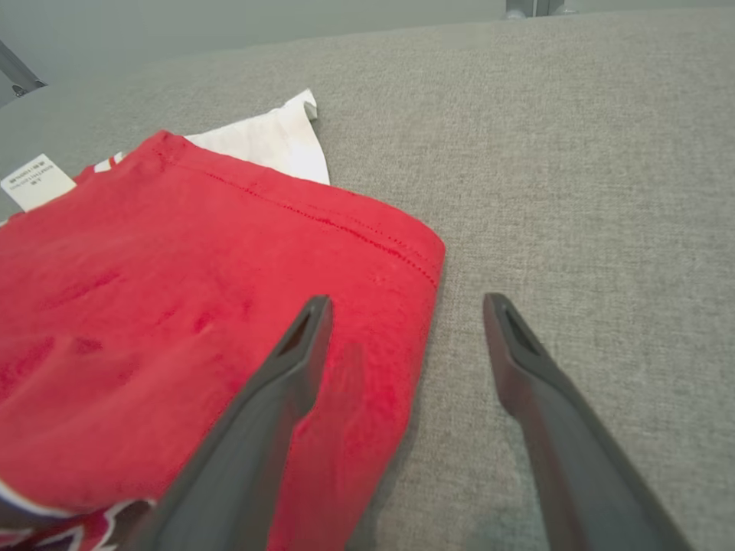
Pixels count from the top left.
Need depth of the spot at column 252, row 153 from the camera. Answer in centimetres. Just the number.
20.5
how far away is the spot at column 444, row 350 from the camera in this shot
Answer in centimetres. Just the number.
12.8
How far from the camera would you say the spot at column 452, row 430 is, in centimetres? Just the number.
11.5
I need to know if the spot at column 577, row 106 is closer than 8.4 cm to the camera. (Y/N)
N
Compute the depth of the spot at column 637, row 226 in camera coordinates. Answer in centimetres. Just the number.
13.3
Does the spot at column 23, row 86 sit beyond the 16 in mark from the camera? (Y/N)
Y
